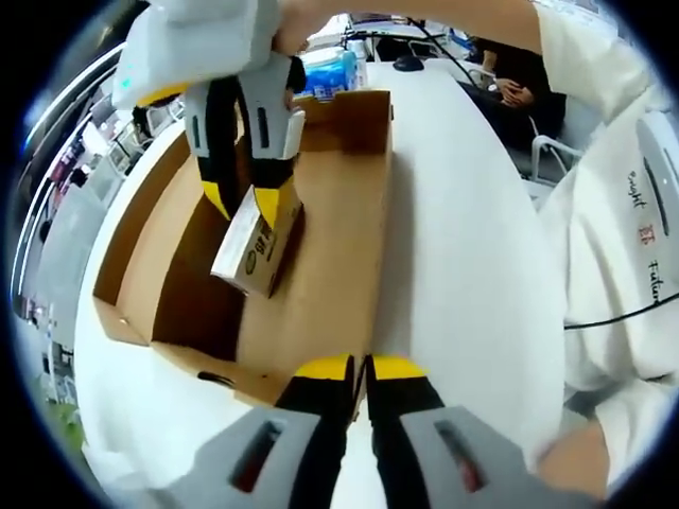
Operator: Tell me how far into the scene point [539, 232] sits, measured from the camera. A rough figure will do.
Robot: 20 cm
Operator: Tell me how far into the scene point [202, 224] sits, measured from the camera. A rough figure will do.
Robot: 15 cm
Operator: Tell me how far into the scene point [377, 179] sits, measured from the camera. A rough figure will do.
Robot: 24 cm
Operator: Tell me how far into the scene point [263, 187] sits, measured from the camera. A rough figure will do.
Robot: 13 cm
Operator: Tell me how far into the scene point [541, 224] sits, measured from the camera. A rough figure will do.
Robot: 20 cm
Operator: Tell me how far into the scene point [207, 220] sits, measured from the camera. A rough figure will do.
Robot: 16 cm
